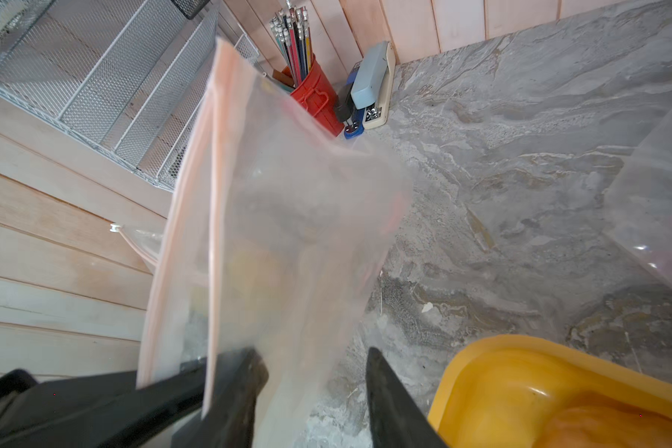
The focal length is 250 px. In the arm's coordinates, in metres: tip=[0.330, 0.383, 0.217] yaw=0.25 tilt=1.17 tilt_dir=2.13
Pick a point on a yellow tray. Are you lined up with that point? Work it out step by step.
Yellow tray: pixel (513, 378)
Where the gripper would land, going straight down: (441, 390)
Error right in the image ≈ 0.057 m
Error up in the image ≈ 0.006 m
Image right, in the arm's axes = (cos(yaw), sin(yaw)) = (cos(0.25), sin(0.25)) = (0.969, 0.247)
Image up, in the arm's axes = (-sin(yaw), cos(yaw)) = (-0.247, 0.969)
Move = error right × image right + error up × image up = 0.057 × (0.969, 0.247) + 0.006 × (-0.247, 0.969) = (0.054, 0.020) m
Target = tip + move = (0.330, 0.383) + (0.054, 0.020) = (0.384, 0.403) m
Distance to move = √(0.054² + 0.020²) = 0.058 m
Lined up (within 0.02 m)? 0.058 ≥ 0.02, so no
